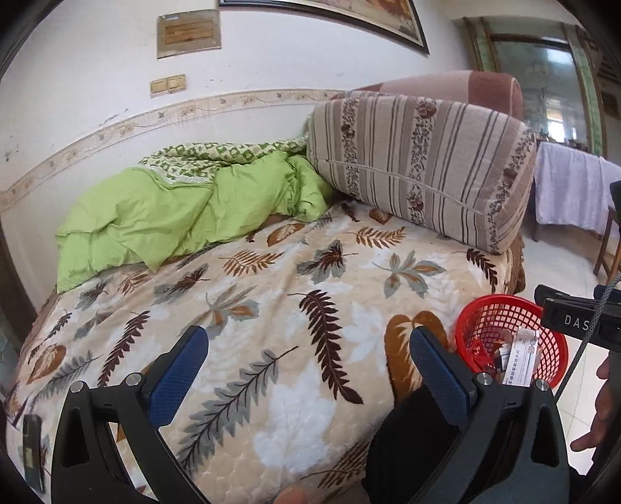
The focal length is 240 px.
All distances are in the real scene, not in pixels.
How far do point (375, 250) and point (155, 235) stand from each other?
62.2cm

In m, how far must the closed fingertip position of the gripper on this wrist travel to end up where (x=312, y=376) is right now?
0.178

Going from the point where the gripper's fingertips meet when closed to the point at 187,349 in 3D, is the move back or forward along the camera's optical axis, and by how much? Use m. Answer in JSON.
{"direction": "back", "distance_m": 0.045}

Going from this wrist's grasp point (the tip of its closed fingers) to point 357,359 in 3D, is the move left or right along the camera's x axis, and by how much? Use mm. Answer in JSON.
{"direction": "right", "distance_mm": 62}

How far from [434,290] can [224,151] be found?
0.884m

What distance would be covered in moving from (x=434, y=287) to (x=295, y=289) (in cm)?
26.1

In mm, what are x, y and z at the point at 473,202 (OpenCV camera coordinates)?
(353, -118, 414)

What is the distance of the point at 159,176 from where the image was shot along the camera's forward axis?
682 millimetres

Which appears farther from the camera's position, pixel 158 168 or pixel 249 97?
pixel 249 97

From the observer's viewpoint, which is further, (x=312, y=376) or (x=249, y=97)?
(x=249, y=97)

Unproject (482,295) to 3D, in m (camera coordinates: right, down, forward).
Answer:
(0.324, 0.071, 0.358)

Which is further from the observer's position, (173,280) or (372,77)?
(372,77)

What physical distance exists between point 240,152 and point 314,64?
0.777 meters

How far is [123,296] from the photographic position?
475 millimetres

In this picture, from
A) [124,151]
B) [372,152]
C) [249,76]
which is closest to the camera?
[372,152]

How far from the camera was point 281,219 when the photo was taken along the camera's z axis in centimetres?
86.9

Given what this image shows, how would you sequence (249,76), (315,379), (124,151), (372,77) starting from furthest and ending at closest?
(372,77), (249,76), (124,151), (315,379)

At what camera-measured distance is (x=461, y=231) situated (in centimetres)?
48.5

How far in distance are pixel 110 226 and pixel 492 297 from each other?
977 millimetres

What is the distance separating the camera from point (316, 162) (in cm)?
84.5

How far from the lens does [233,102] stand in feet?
3.004

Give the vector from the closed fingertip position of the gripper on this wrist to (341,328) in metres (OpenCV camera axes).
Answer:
(0.046, 0.068, 0.201)

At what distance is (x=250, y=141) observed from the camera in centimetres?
103.5

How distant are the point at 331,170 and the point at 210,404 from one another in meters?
0.790

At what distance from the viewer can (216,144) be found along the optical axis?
0.858 metres

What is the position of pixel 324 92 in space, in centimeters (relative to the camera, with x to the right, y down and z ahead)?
(8.6, -96.1, 114.6)

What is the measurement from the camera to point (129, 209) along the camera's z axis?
0.576 m
